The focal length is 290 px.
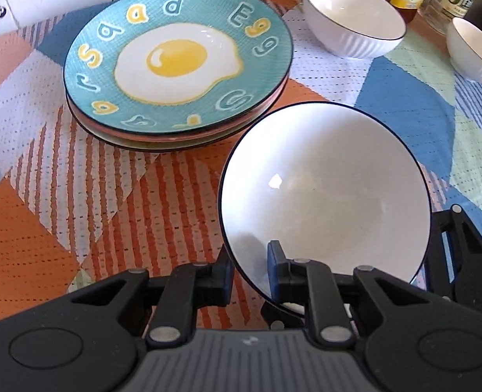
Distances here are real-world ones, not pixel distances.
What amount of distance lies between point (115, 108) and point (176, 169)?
0.226 ft

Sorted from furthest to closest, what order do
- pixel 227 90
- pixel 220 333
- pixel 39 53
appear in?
pixel 39 53
pixel 227 90
pixel 220 333

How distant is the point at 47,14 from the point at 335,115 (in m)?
0.396

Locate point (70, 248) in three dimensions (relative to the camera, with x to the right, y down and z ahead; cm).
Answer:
(-12.9, 4.1, 19.2)

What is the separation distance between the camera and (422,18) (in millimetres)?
367

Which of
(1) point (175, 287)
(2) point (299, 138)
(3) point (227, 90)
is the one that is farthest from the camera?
(3) point (227, 90)

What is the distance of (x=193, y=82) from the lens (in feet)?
0.750

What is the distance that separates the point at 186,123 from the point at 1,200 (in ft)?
0.612

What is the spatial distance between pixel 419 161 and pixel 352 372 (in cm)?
25.8

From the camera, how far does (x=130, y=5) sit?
239 mm

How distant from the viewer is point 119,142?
0.620 feet

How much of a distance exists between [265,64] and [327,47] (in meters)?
0.096

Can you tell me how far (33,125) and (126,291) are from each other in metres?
0.245

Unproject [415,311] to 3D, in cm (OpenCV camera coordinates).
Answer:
(4.5, 3.1, 6.3)

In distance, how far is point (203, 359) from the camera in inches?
2.15

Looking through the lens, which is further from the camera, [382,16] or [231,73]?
[382,16]

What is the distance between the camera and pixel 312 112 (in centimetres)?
15.1

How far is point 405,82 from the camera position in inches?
11.29

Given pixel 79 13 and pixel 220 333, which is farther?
pixel 79 13

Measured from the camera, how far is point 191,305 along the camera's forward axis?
75 millimetres

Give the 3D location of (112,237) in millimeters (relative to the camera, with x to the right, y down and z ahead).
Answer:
(-94, 31, 199)

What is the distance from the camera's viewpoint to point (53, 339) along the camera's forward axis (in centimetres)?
5.3

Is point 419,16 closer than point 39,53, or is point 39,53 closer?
point 39,53
